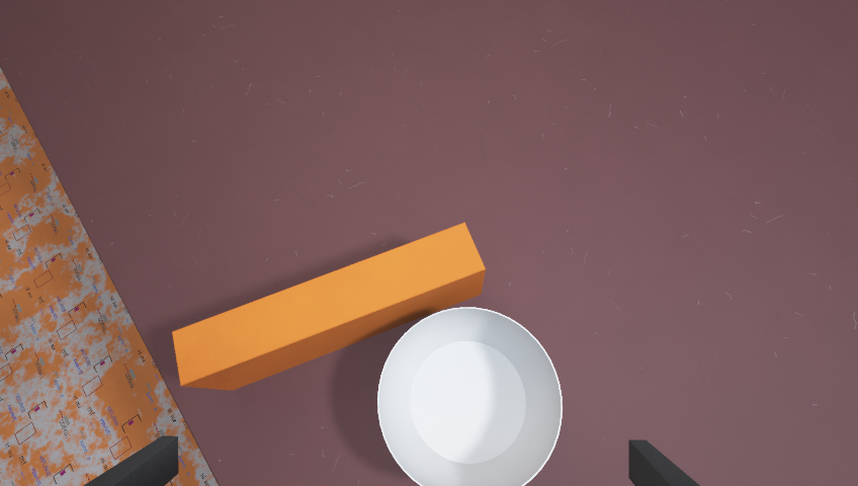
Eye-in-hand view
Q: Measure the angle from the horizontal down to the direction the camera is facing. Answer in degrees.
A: 69°
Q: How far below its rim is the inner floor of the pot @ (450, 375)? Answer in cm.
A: 5.8 cm
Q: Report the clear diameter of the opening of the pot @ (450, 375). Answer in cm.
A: 13.6 cm
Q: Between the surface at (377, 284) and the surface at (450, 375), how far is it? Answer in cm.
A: 11.5 cm
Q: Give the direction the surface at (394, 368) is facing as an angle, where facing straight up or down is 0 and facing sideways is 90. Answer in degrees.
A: 76°
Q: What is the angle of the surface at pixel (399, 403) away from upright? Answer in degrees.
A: 22°
